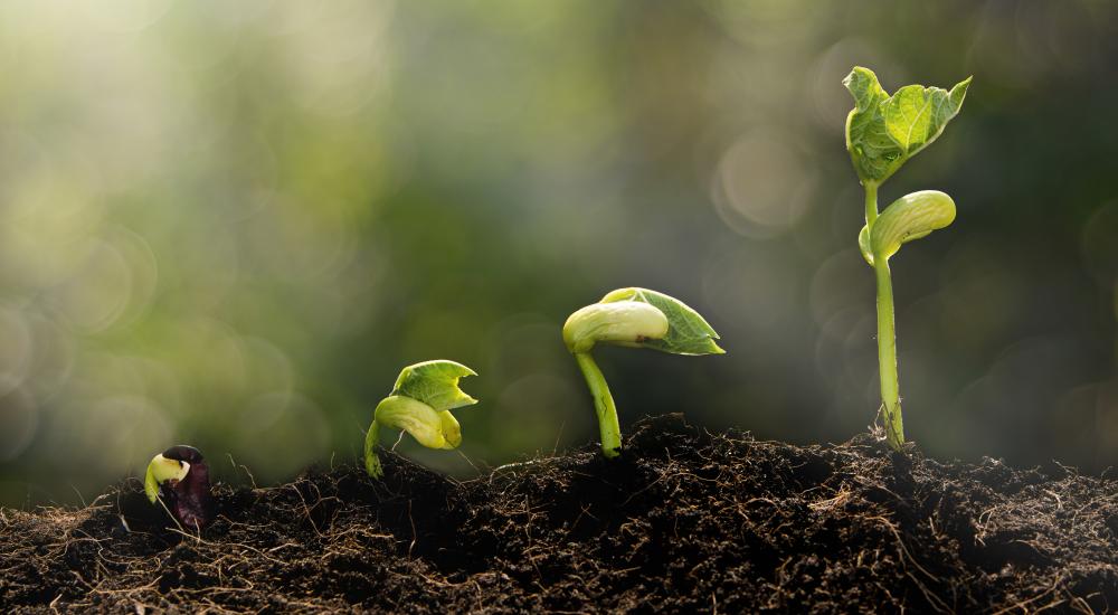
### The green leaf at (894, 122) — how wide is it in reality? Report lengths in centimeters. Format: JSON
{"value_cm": 2.8}

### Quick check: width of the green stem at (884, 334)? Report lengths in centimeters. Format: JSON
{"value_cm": 0.4}

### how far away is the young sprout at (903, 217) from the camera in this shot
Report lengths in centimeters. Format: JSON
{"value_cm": 23.4}

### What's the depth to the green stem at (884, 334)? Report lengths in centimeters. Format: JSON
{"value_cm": 24.3}

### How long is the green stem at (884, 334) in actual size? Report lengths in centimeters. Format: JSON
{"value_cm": 5.5}

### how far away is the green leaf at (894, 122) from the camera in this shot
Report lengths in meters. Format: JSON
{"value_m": 0.234}

